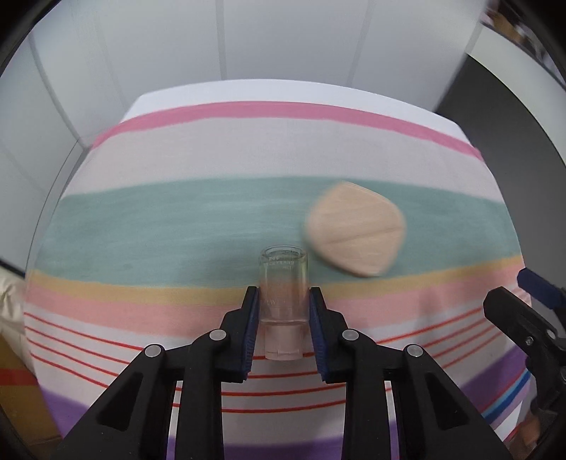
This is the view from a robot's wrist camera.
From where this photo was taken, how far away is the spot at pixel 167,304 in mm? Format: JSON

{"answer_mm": 120}

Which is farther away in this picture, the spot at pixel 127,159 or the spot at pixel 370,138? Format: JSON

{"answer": "spot at pixel 370,138"}

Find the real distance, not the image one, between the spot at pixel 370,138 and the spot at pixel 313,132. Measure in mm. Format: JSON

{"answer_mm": 61}

